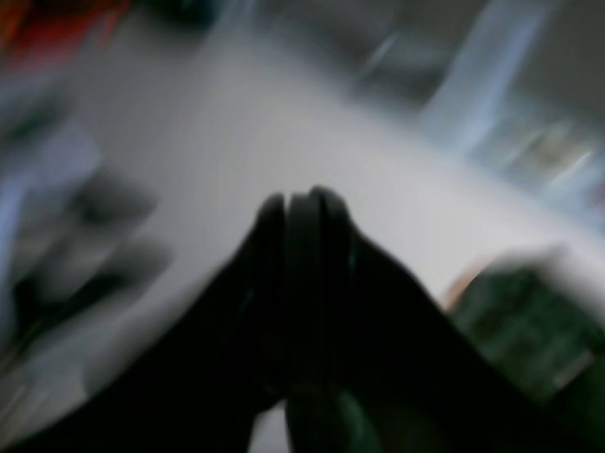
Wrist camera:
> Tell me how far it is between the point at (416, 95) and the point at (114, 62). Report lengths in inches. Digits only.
15.1
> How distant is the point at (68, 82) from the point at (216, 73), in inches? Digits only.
6.3
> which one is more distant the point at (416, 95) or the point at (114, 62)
point at (416, 95)
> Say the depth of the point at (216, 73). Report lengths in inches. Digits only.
21.8
